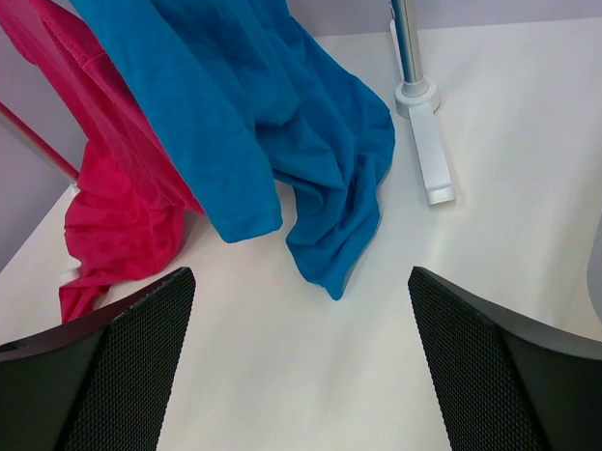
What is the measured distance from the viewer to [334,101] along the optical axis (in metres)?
0.505

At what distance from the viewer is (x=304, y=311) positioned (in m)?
0.412

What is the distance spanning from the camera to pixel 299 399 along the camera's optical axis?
0.363 m

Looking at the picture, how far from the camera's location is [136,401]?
0.102m

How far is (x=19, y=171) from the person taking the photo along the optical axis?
2.174ft

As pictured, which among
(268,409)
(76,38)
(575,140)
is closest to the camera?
(76,38)

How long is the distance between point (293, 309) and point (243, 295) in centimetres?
6.9

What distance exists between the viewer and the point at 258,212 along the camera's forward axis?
9.98 inches

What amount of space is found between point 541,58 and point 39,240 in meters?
0.818

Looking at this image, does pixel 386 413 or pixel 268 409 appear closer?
pixel 386 413

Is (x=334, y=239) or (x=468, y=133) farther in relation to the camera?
(x=468, y=133)

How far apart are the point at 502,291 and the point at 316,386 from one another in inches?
7.89

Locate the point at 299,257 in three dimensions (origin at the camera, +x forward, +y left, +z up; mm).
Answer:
(426, 2, -36)

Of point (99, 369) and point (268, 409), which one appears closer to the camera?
point (99, 369)

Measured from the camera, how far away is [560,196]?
38.5 centimetres

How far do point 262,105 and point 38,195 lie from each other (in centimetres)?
59.0

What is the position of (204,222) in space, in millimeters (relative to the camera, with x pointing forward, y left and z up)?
(537, 137, 4)

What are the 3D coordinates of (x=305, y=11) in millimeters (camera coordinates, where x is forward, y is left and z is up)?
(667, -9, 379)

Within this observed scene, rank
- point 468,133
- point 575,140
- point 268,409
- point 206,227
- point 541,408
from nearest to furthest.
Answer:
point 541,408
point 268,409
point 575,140
point 468,133
point 206,227

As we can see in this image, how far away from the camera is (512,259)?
36.8 cm

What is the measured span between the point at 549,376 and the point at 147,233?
0.539 metres

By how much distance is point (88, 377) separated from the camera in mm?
79

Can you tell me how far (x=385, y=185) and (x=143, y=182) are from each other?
30.4 centimetres
